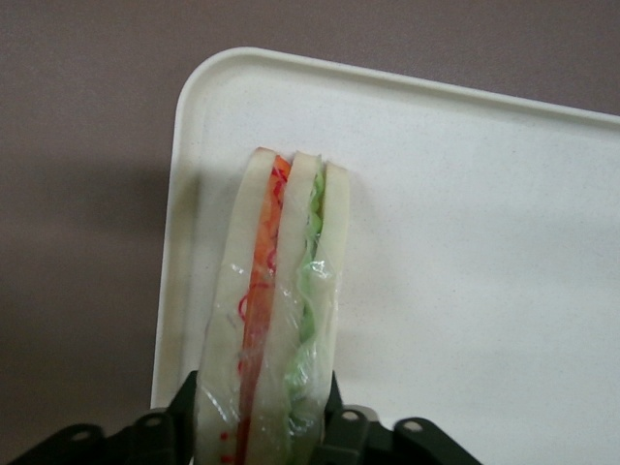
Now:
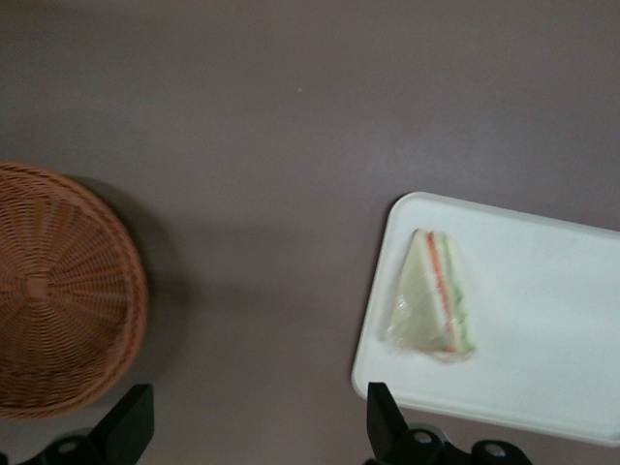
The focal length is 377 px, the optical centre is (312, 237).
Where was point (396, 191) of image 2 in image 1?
[203, 54]
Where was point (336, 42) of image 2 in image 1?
out of view
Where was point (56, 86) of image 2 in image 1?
out of view
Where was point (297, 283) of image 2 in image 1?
out of view
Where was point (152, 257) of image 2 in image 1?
out of view
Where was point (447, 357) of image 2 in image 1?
hidden
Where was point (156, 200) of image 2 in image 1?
out of view
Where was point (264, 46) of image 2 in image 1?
out of view
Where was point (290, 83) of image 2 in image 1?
out of view
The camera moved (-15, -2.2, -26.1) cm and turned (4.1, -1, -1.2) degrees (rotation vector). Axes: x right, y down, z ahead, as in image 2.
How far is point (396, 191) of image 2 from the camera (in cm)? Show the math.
Match in image 1: (203, 54)
Lens distortion: small
Without the rotation = (203, 54) rotated by (-4.1, 1, 1.2) degrees = (217, 85)
Parallax in x = 217 - 396 = -179 px
Pixels from centre = 217 - 312 = -95 px
Depth = (focal length * move right - pixels from centre * move ahead) / parallax = (377 * (-15) - (-95) * (-26.1)) / (-179) = (-5655 - 2479.5) / (-179) = -8134.5 / (-179) = 45.4 cm
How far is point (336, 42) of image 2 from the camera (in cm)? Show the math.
Match in image 1: out of view, so can't triangulate
Estimated depth: about 43.6 cm
